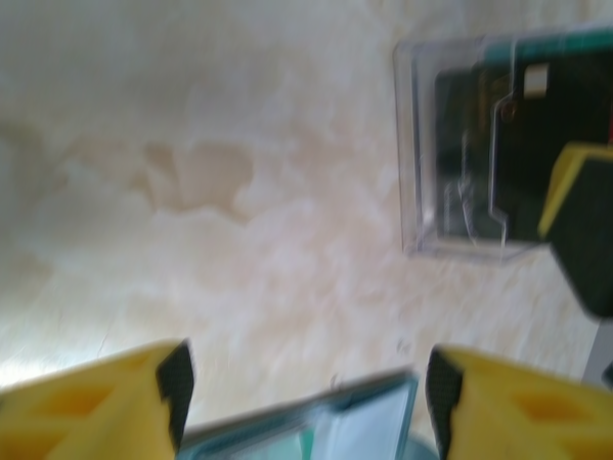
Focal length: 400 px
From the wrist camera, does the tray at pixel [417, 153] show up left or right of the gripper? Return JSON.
{"answer": "right"}
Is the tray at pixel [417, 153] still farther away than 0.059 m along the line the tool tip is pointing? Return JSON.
{"answer": true}
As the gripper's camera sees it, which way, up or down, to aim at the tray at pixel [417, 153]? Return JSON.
{"answer": "up"}
